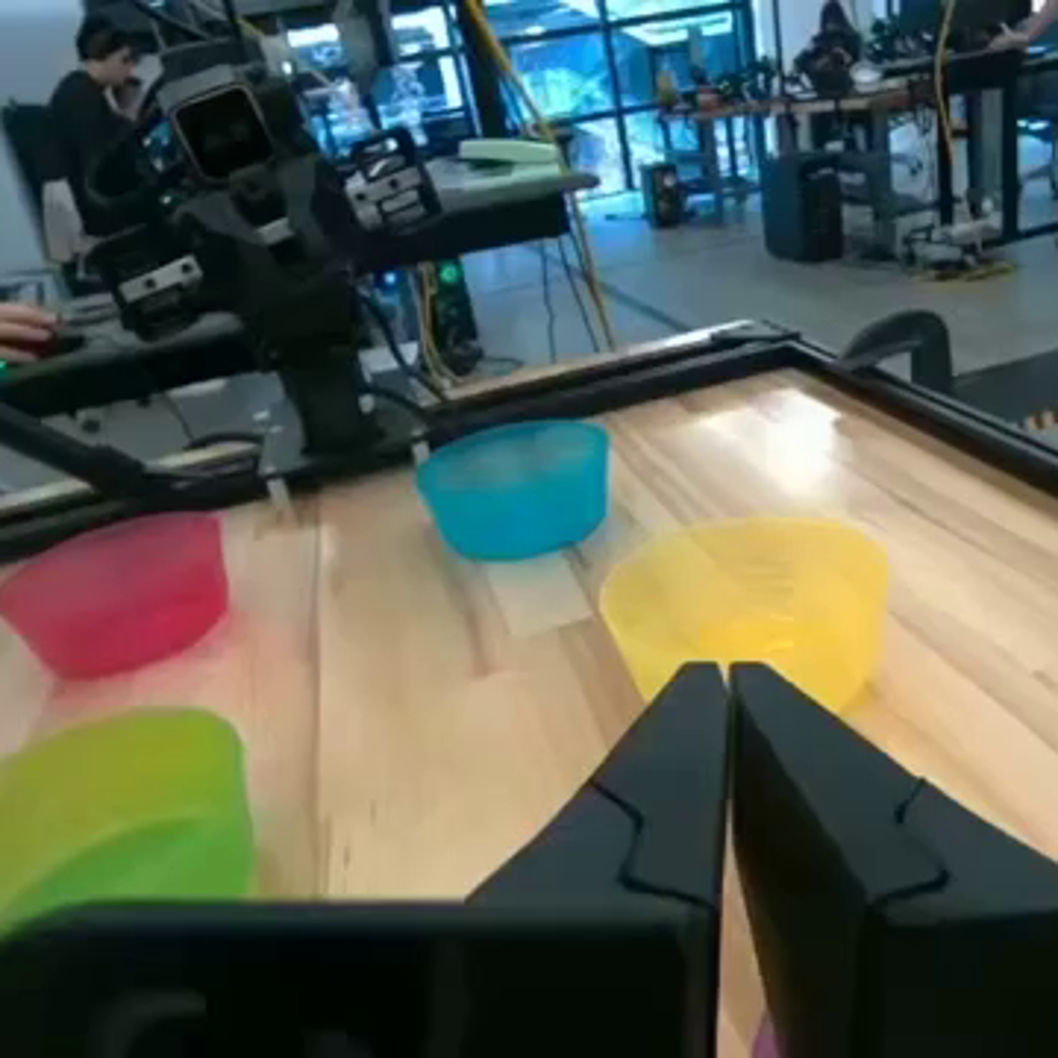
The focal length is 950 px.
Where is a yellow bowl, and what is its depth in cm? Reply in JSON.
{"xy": [759, 589], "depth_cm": 44.8}
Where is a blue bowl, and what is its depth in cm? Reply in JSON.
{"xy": [512, 483], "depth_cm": 56.9}
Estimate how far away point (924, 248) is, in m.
4.420
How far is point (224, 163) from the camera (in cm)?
52.2
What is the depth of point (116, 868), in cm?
35.3
